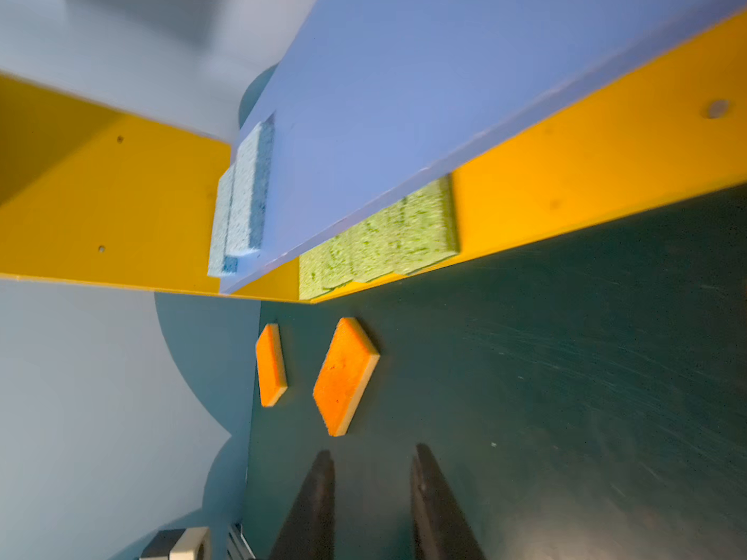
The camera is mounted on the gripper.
Say right or left: which way should the yellow board at (78, 194) move to be centred horizontally in this photo?
Answer:
right
The sponge at (350, 360) is the goal: which vertical direction on screen gets the yellow board at (78, 194) there?
Answer:
down
From the camera's view, compared with the sponge at (350, 360), is the yellow board at (78, 194) right or left?
Answer:
left
